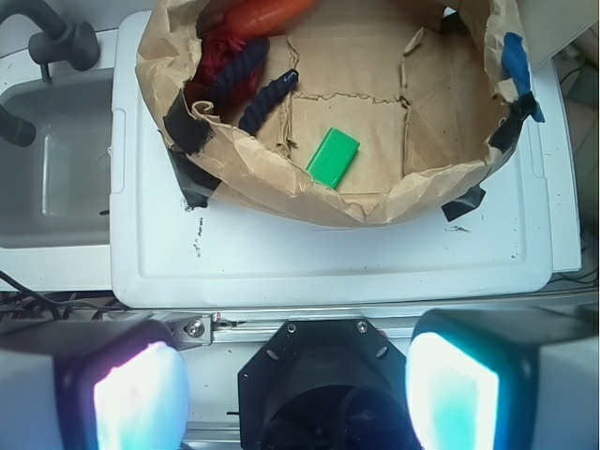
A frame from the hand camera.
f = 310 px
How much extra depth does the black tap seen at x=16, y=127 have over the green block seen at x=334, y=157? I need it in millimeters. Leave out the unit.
61

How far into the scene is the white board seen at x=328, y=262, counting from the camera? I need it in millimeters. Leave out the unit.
277

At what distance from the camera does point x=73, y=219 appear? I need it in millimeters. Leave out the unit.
341

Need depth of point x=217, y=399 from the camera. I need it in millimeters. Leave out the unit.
272

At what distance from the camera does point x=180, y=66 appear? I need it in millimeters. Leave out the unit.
185

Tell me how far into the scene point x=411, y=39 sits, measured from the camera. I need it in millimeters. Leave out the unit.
264

